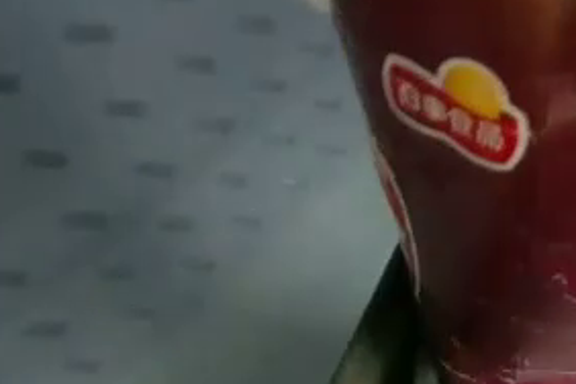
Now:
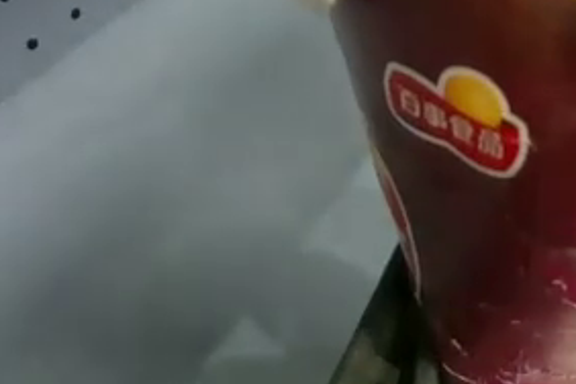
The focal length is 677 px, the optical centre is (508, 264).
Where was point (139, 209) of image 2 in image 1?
hidden
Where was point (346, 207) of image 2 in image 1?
out of view
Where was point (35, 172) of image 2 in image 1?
[336, 282]
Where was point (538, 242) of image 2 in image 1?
on the gripper
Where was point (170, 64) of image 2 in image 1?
hidden
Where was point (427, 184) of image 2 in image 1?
on the gripper
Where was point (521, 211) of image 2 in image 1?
on the gripper
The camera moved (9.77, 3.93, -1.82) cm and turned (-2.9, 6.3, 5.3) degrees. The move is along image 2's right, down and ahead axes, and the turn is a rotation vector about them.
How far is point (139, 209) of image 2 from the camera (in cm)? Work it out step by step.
In image 1: hidden, so can't triangulate
Depth by eye ≈ 27.2 cm
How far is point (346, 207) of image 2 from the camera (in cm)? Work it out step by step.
In image 1: out of view, so can't triangulate
Depth by eye ≈ 28.3 cm
